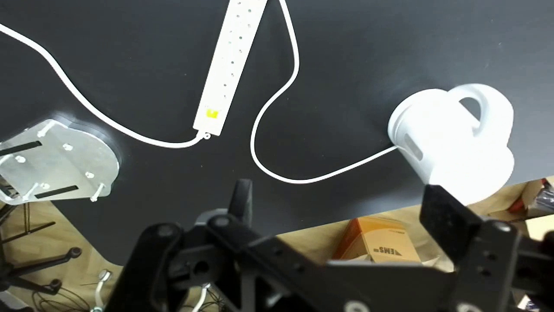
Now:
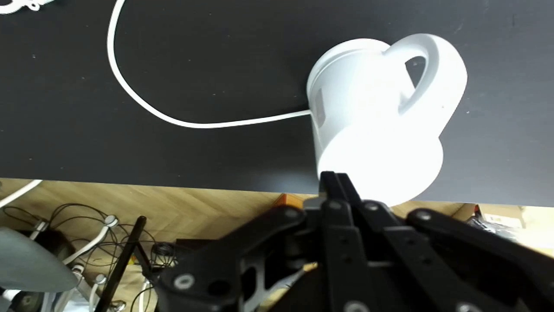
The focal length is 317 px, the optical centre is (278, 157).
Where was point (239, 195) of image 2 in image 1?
[314, 229]
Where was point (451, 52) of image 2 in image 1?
[495, 94]
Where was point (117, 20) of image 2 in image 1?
[257, 126]
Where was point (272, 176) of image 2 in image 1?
[372, 201]
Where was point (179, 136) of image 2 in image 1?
[300, 190]
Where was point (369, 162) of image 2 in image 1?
[464, 174]
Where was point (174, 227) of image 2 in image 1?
hidden
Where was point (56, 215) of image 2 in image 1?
hidden
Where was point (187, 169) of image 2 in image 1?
[307, 213]
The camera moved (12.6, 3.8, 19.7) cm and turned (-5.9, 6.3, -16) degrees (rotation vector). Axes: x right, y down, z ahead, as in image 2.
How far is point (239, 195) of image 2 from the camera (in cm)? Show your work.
Match in image 1: (314, 229)
Lens distortion: small
Corrected for the turn = (314, 229) rotated by (5.9, -6.3, 16) degrees = (263, 198)
Disparity in x = 263 - 239 = 24 px
Pixels from centre = 263 - 278 = -15 px
Depth = (focal length * move right - pixels from centre * move ahead) / disparity = (317 * 12.6 - (-15) * 19.7) / 24 = (3994.2 - (-295.5)) / 24 = 4289.7 / 24 = 178.7 cm
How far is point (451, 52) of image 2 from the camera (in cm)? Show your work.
Match in image 1: (495, 94)
Lens distortion: small
Corrected for the turn = (495, 94) rotated by (5.9, -6.3, 16) degrees = (463, 120)
Disparity in y = 120 - 52 = 68 px
Pixels from centre = 120 - 157 = -37 px
Depth = (focal length * move down - pixels from centre * move ahead) / disparity = (317 * 3.8 - (-37) * 19.7) / 68 = (1204.6 - (-728.9)) / 68 = 1933.5 / 68 = 28.4 cm
